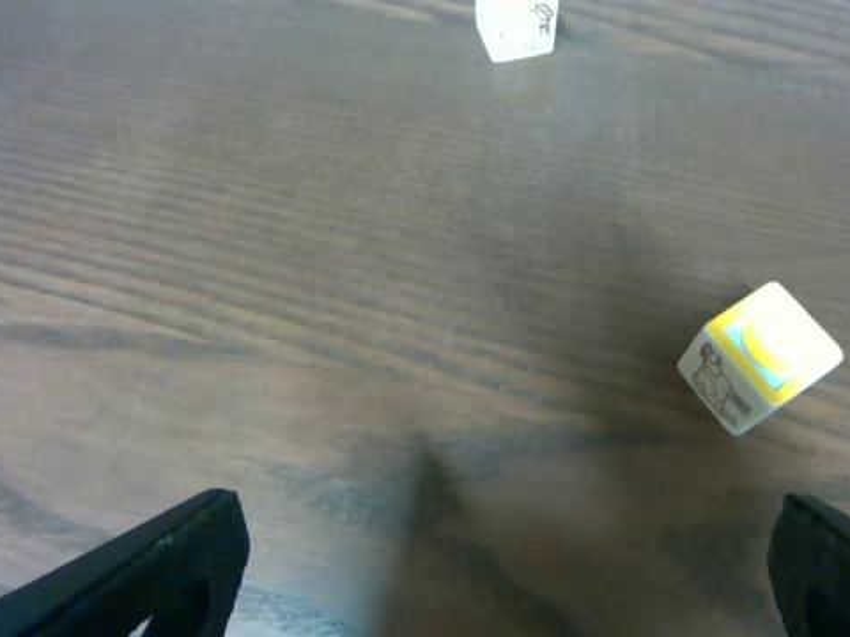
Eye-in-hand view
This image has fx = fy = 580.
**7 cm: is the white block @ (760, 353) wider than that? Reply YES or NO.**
NO.

